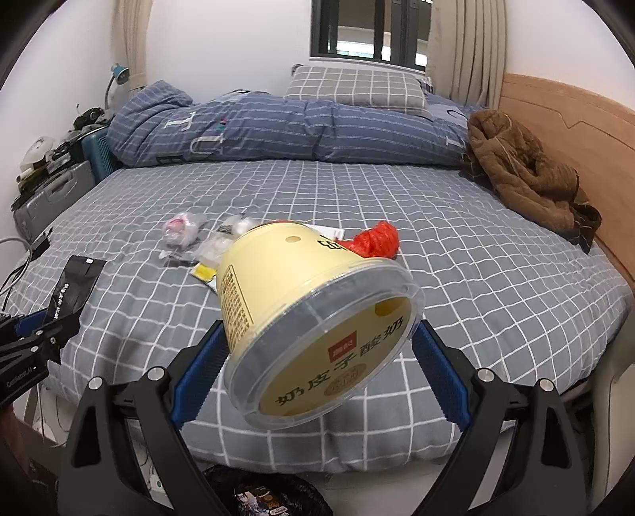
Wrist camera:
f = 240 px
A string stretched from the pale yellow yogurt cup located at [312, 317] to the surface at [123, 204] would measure 785 millimetres.
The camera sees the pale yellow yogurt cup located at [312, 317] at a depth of 70 millimetres.
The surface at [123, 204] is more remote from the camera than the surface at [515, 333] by 293 millimetres.
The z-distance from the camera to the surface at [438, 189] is 688 millimetres.
